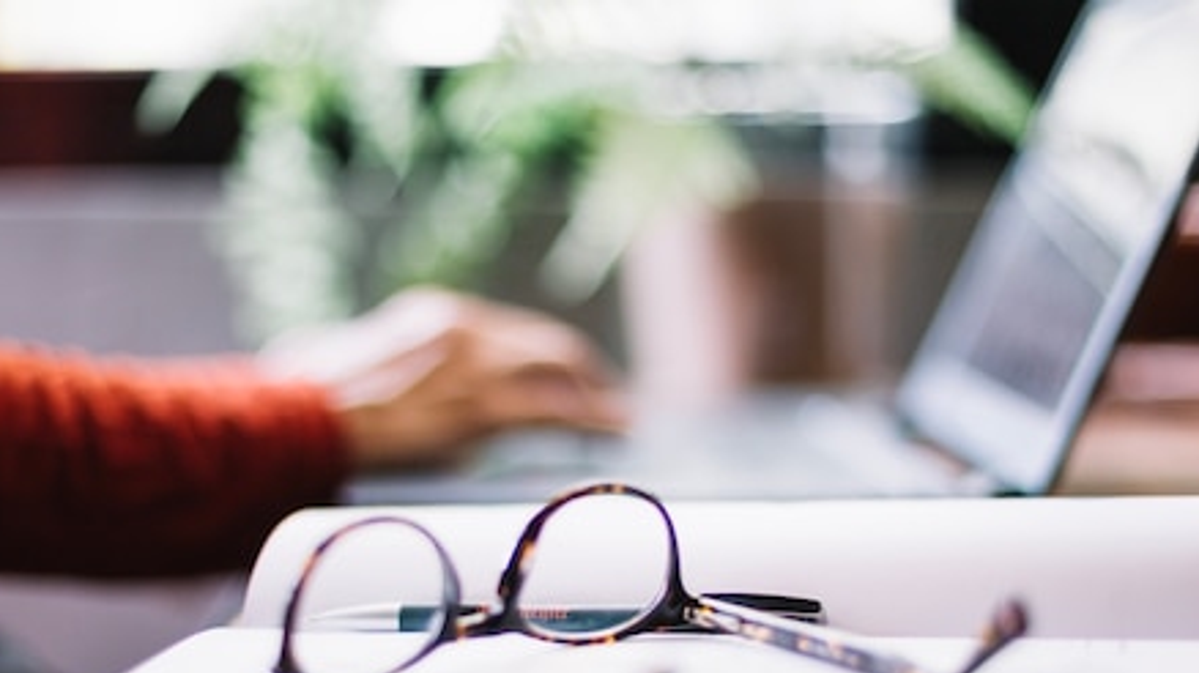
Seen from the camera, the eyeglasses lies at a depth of 64.5 cm.
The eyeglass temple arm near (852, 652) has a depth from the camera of 57.2 cm.
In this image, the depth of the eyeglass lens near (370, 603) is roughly 64.0 cm.
